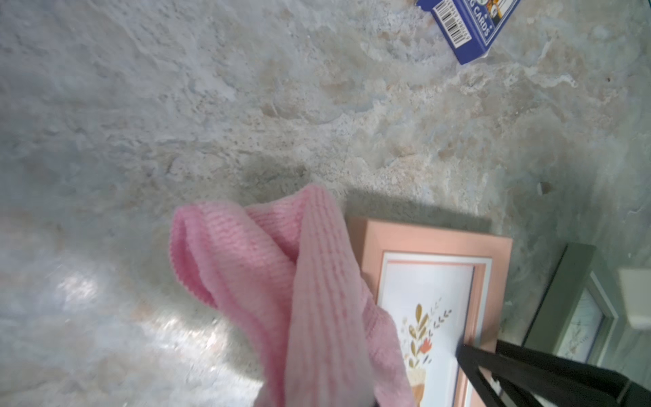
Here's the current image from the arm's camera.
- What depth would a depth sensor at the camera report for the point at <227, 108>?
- 0.12 meters.
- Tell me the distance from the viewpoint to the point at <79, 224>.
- 0.10 meters.
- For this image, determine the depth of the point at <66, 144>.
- 0.10 meters.
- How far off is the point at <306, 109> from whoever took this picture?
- 0.13 meters.
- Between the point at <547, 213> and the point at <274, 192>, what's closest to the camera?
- The point at <274, 192>.
